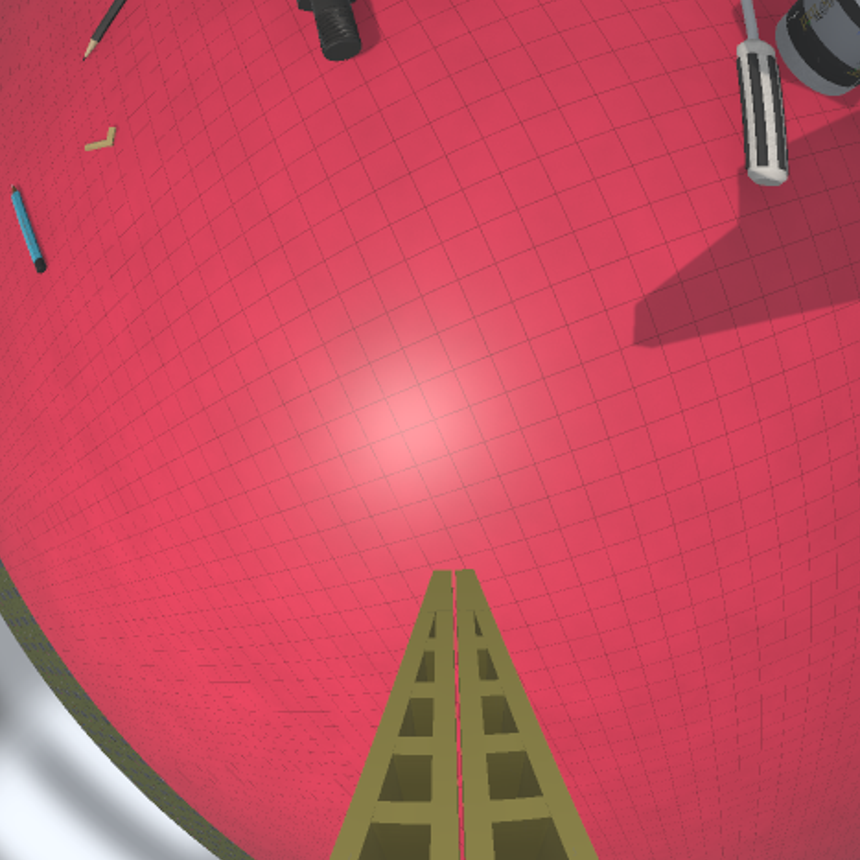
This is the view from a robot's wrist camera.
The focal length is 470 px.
Depth to the pencil at pixel (x=28, y=231), please.
25.6 centimeters
How far does the TCP still need to travel forward to reach the level of the hex key at pixel (x=102, y=142)?
19.2 centimeters
gap between jaw tips and the spot at pixel (x=765, y=124)?
22.0 centimeters
What up/down adjustment of the end effector, in its own frame, centers it on the pencil at pixel (x=28, y=231)?
up 13.9 centimeters
In which direction and by how much should the end effector translate sideways to align with the pencil at pixel (x=28, y=231)?
left 34.6 centimeters
From this vantage point, how far off is the bolt at pixel (x=332, y=15)?
16.2 centimeters
